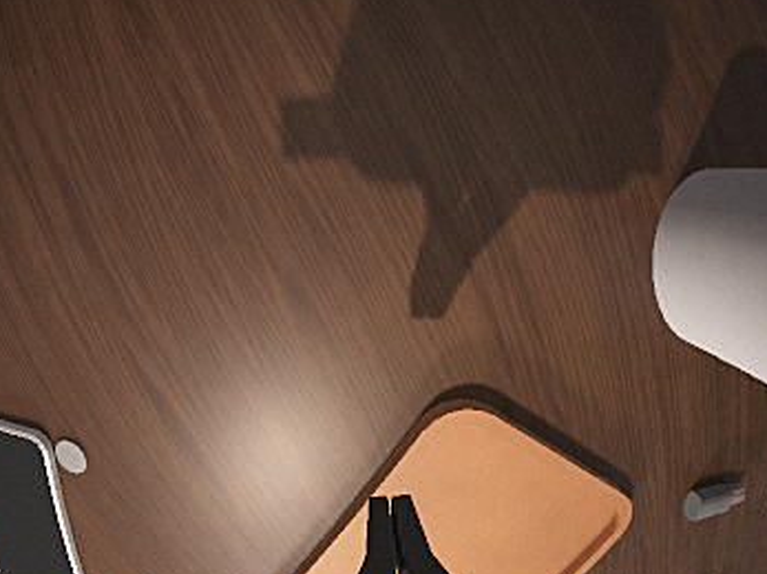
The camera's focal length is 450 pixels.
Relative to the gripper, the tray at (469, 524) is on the right.
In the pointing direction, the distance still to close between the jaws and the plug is 5.2cm.
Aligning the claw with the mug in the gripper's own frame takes 12.1cm right and 7.4cm up.
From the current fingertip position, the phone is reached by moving 19.6cm left, 6.5cm down and 6.0cm forward.
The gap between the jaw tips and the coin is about 16.4cm.
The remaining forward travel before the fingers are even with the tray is 6.4cm.
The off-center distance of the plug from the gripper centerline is 19.9cm right.
